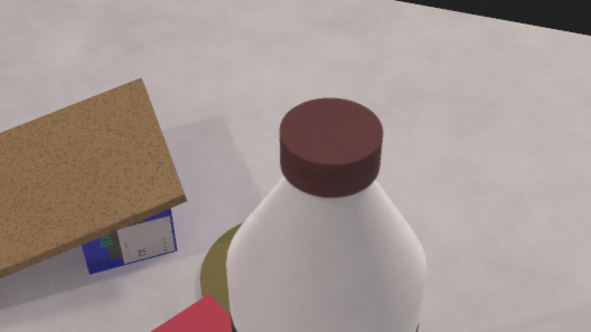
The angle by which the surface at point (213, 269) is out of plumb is 90 deg.
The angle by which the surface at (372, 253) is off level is 61 deg.
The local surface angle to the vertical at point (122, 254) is 0 deg.
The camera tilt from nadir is 47 deg.
